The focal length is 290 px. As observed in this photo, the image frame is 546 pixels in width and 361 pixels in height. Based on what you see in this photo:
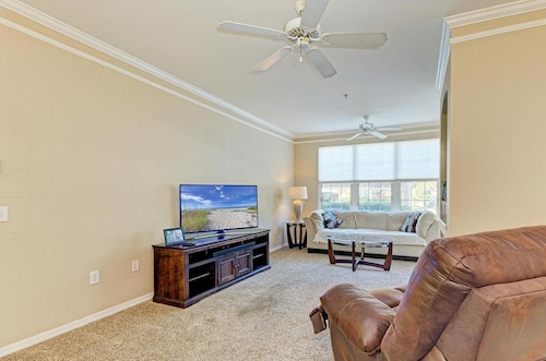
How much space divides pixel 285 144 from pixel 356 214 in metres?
2.26

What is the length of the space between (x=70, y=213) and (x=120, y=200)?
47 centimetres

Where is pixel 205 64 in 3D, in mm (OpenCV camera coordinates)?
(-713, -1263, 3400)

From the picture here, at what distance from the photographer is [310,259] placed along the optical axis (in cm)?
524

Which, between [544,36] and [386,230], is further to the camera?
[386,230]

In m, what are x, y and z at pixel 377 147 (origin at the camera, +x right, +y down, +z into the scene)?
(2.35, -0.72, 6.38)

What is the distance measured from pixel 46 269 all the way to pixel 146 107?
6.16 feet

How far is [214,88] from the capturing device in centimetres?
412

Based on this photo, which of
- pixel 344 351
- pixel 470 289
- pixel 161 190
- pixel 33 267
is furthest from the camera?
pixel 161 190

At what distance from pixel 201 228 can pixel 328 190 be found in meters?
3.74

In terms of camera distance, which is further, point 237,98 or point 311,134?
point 311,134

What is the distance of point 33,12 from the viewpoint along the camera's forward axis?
2588mm

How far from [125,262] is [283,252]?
325 cm

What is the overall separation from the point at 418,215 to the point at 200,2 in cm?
479

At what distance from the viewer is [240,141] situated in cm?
518

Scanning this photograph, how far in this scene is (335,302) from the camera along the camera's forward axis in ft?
5.33

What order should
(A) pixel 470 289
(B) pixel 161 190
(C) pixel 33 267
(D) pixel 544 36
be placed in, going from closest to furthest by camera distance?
(A) pixel 470 289, (D) pixel 544 36, (C) pixel 33 267, (B) pixel 161 190

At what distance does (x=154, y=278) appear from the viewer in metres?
3.42

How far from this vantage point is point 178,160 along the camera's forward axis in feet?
12.8

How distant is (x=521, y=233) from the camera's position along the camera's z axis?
95 cm

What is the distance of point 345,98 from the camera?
4392 mm

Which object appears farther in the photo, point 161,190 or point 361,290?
point 161,190

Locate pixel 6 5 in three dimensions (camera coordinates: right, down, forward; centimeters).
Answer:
(-195, -128, 248)
